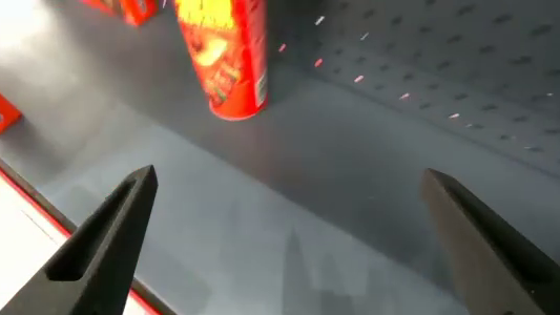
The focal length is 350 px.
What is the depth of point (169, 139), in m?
0.39
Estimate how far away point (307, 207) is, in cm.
33.2
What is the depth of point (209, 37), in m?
0.30
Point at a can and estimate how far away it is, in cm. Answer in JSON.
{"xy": [222, 24], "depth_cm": 28.3}
